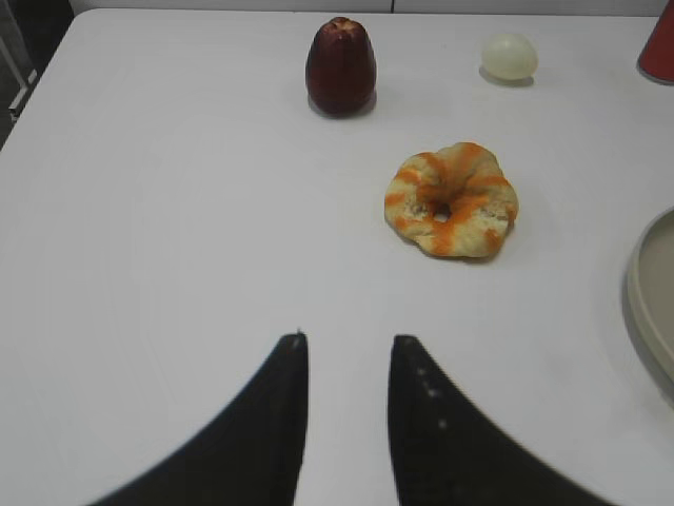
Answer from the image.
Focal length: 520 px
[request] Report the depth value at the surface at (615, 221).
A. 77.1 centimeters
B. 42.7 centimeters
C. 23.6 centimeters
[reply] B
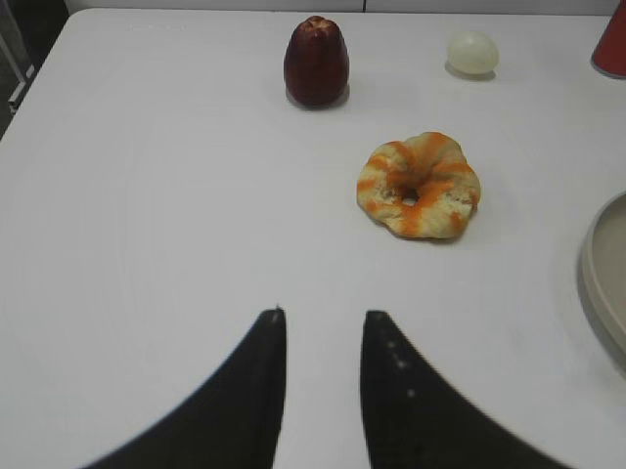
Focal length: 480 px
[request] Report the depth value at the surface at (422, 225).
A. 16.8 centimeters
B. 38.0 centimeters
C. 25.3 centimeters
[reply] B
